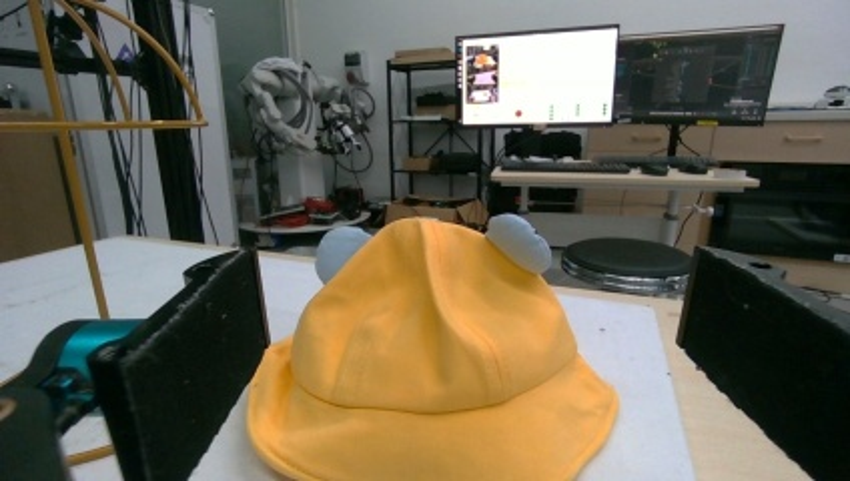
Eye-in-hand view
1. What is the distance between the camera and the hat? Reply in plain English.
The range from the camera to the hat is 22.1 cm.
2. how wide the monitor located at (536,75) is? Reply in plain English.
The span of the monitor located at (536,75) from edge to edge is 35.3 cm.
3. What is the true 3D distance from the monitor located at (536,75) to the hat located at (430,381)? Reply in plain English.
The monitor located at (536,75) and the hat located at (430,381) are 170.3 cm apart.
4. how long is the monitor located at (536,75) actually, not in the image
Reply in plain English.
From one end to the other, the monitor located at (536,75) is roughly 59.8 cm.
